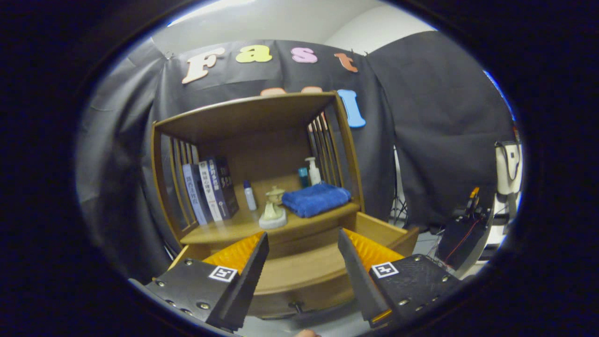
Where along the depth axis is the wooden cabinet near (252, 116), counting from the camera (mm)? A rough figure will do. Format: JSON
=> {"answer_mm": 469}
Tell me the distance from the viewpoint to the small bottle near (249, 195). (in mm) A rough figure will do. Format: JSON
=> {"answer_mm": 568}
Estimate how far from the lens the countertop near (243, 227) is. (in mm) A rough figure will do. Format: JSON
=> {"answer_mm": 398}
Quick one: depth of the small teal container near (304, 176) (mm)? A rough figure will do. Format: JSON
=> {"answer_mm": 640}
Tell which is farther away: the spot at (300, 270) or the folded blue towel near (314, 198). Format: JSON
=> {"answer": "folded blue towel near (314, 198)"}
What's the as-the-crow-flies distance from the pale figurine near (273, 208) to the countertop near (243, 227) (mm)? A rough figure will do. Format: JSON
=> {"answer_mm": 121}
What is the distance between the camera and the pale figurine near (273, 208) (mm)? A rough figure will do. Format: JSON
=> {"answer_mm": 397}
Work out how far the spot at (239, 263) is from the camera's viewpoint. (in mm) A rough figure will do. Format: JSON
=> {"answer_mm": 78}
